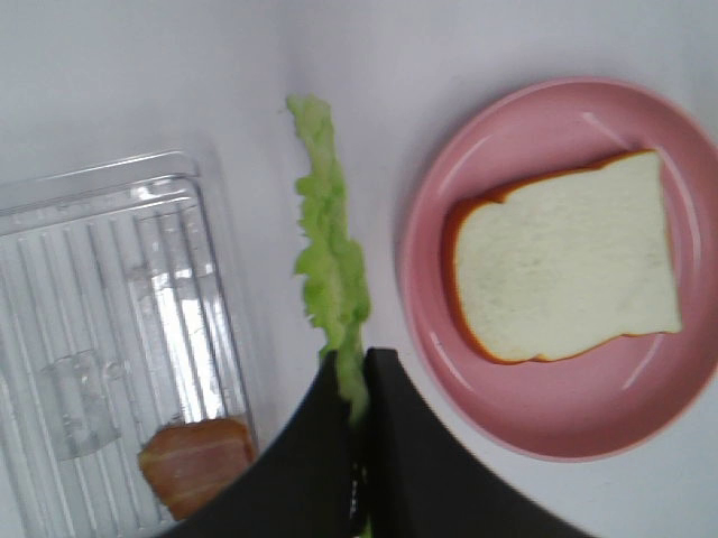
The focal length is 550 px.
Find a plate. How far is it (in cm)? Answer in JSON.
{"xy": [589, 406], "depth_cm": 33.0}
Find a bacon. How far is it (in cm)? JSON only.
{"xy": [191, 462], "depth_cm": 29.2}
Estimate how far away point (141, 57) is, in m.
0.288
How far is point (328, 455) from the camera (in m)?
0.078
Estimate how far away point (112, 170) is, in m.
0.287
